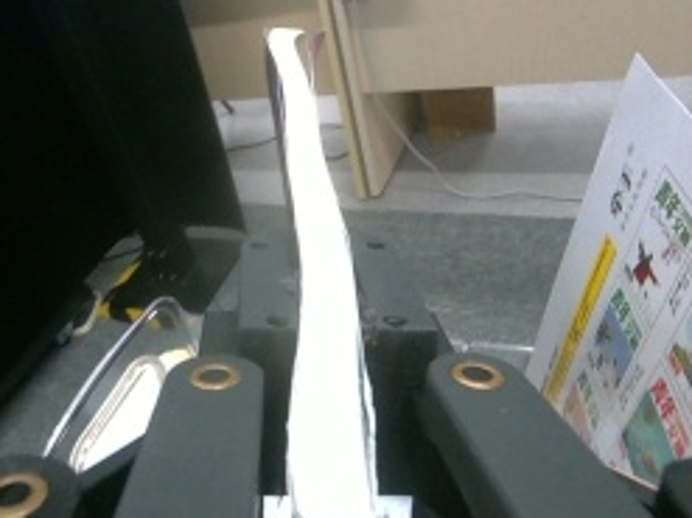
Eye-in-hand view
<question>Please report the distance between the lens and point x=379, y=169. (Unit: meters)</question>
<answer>1.776</answer>
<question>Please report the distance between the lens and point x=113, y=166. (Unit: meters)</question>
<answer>1.386</answer>
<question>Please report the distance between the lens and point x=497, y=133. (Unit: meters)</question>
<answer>1.921</answer>
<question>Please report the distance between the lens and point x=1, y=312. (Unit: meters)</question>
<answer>1.241</answer>
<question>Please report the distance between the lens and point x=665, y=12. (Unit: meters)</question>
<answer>1.269</answer>
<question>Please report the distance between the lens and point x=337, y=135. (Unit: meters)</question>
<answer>2.094</answer>
